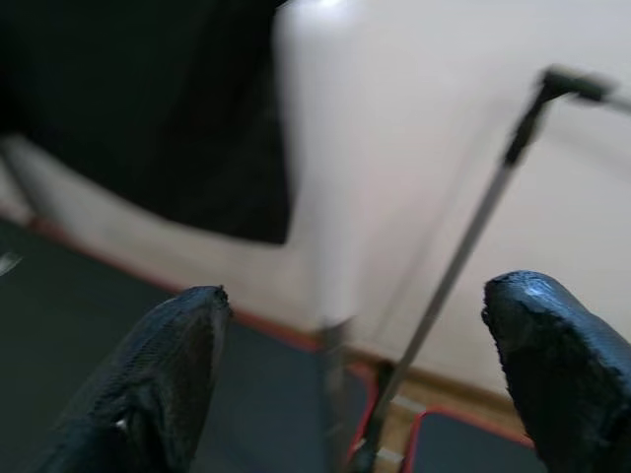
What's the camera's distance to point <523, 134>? Roughly 0.490 m
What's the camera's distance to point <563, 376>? Roughly 0.073 m
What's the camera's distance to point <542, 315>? Roughly 0.078 m
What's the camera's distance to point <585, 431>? Roughly 0.067 m
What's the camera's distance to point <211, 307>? Roughly 0.091 m
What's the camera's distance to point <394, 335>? Roughly 0.869 m
